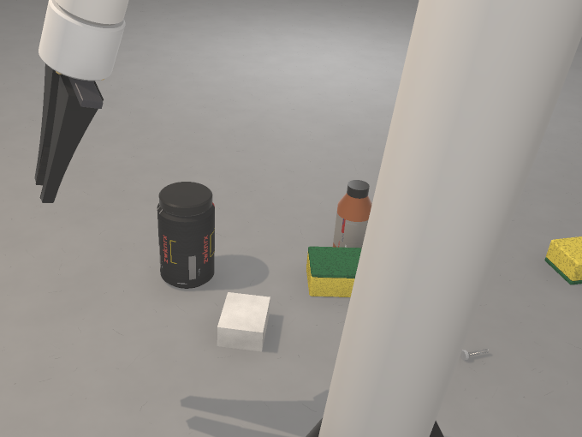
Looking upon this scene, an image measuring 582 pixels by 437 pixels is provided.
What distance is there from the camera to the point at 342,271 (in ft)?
2.74

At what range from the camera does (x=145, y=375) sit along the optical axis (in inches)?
27.72

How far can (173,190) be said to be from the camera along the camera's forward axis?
31.79 inches

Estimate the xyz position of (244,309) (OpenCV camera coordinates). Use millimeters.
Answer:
(-56, 109, 768)

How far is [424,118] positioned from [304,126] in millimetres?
1055

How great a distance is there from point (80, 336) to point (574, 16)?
2.122ft

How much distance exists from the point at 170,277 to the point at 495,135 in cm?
61.2

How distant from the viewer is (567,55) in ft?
0.89

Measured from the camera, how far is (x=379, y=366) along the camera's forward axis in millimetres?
364

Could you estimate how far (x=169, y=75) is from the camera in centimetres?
154.7

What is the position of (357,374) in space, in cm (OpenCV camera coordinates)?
(3.9, 9.2, 37.9)

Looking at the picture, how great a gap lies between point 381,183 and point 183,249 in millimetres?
511

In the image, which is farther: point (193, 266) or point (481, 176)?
point (193, 266)

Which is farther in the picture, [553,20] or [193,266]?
[193,266]

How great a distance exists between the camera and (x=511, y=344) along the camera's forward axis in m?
0.79

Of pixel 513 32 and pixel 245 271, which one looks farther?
pixel 245 271

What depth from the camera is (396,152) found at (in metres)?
0.31
